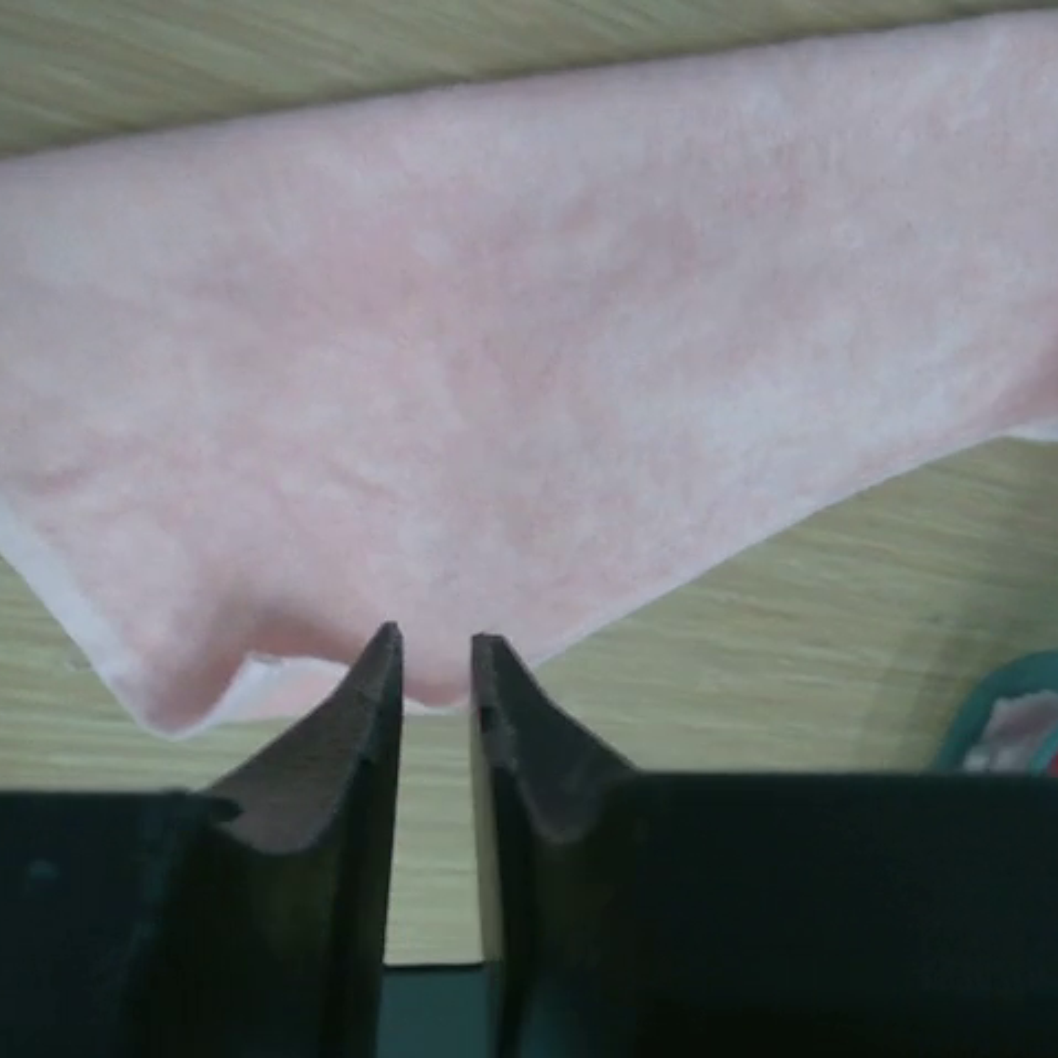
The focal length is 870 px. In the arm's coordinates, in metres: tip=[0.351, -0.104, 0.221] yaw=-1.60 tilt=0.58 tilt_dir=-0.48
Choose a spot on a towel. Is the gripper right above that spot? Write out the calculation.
Towel: pixel (451, 363)
Where the gripper would land: (302, 400)
Error right in the picture: about 0.059 m
Error up in the picture: about 0.012 m
Picture right, in the arm's axes = (cos(yaw), sin(yaw)) = (cos(-1.60), sin(-1.60)) = (-0.029, -1.000)
Picture up, in the arm's axes = (-sin(yaw), cos(yaw)) = (1.000, -0.029)
Move = error right * picture right + error up * picture up = 0.059 * (-0.029, -1.000) + 0.012 * (1.000, -0.029) = (0.010, -0.059) m
New position = tip + move = (0.351, -0.104) + (0.010, -0.059) = (0.361, -0.163) m
Distance to move = sqrt(0.010^2 + (-0.059)^2) = 0.060 m
Lined up (within 0.02 m)? 0.060 >= 0.02, so no
